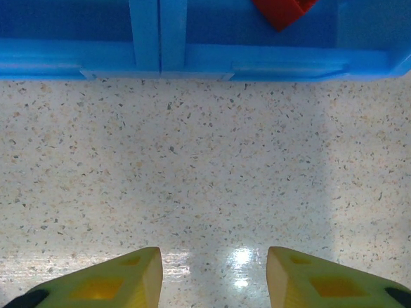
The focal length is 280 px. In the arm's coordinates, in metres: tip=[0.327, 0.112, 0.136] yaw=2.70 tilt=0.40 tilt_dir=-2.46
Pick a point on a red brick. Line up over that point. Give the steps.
Red brick: at (287, 2)
Where the gripper would land: (184, 188)
Error right in the image ≈ 0.062 m
Error up in the image ≈ 0.123 m
Image right, in the arm's axes = (cos(yaw), sin(yaw)) = (cos(2.70), sin(2.70)) = (-0.904, 0.427)
Image up, in the arm's axes = (-sin(yaw), cos(yaw)) = (-0.427, -0.904)
Move = error right × image right + error up × image up = 0.062 × (-0.904, 0.427) + 0.123 × (-0.427, -0.904) = (-0.109, -0.085) m
New position = tip + move = (0.327, 0.112) + (-0.109, -0.085) = (0.218, 0.027) m
Length of the move = √((-0.109)² + (-0.085)²) = 0.138 m
Lined up before the move (within 0.02 m)? 0.138 ≥ 0.02, so no
